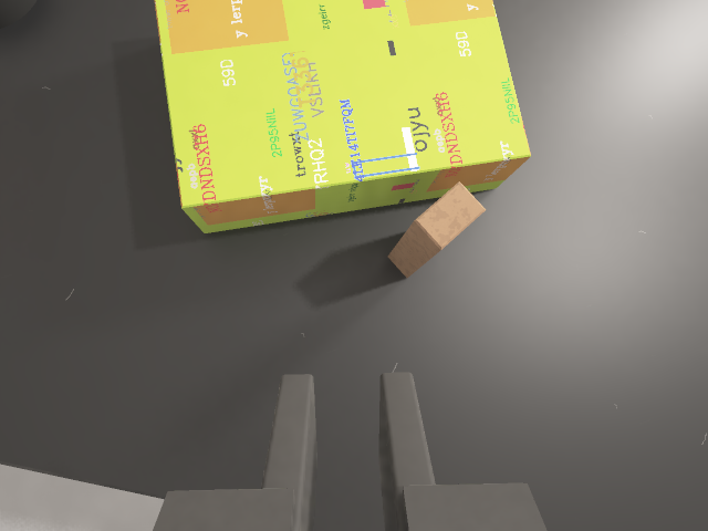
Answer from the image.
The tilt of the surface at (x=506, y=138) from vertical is 90 deg.
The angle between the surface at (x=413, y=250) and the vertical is 0 deg.
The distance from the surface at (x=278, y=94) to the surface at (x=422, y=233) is 101 millimeters.
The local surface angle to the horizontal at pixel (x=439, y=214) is 0 deg.
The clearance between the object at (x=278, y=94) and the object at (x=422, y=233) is 16 millimeters.
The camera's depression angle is 79 deg.
